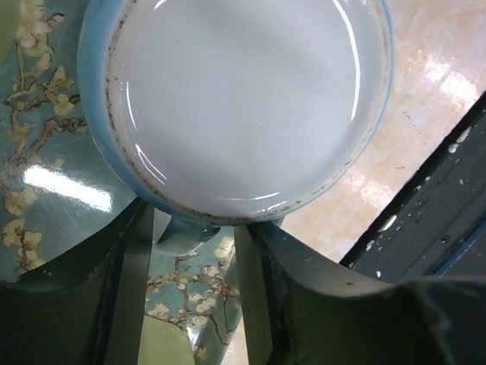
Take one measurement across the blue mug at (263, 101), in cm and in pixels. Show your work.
Physical size ≈ 7.8 cm
Edges: (82, 101), (385, 101)
Size in pixels = 385 − 82 = 303 px
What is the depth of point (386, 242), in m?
0.240
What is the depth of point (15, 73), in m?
0.161
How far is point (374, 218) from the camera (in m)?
0.233
